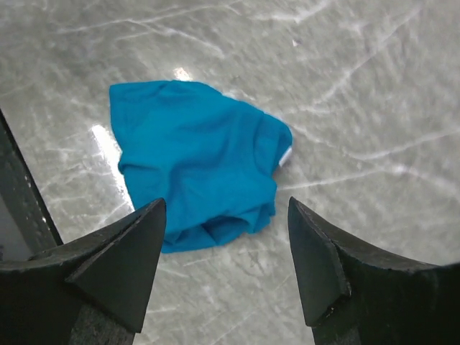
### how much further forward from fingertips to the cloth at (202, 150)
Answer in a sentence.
It's 12.2 cm.

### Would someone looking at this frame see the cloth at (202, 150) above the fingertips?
Yes.

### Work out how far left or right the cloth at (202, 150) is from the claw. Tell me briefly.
3.0 cm left, approximately.

